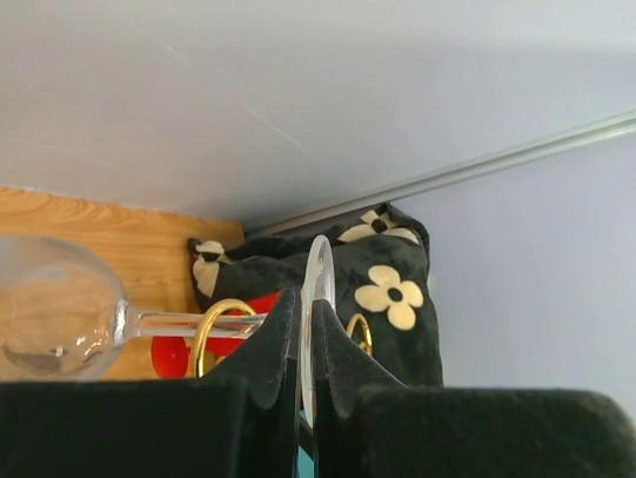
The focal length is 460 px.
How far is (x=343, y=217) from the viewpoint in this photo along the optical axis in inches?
34.41

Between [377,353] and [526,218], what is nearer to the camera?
[377,353]

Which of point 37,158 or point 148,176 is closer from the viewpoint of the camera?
point 37,158

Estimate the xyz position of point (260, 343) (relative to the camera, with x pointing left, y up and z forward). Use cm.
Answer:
(1.2, -2.2, 9.8)

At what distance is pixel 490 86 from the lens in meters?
0.482

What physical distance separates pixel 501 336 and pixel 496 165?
0.301 meters

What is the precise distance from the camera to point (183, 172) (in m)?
0.507

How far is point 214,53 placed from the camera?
11.48 inches

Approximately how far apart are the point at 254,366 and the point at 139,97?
290 mm

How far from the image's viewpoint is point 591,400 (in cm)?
3.4

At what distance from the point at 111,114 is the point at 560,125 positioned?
670 millimetres

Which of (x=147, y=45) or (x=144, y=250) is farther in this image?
(x=144, y=250)

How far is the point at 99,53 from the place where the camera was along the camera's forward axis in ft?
0.857

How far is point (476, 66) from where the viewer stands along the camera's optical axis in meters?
0.422

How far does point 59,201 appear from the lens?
466 millimetres

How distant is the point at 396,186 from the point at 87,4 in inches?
26.69

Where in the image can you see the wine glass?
(31, 312)

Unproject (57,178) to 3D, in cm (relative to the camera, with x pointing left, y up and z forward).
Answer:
(24.8, 5.7, 42.8)
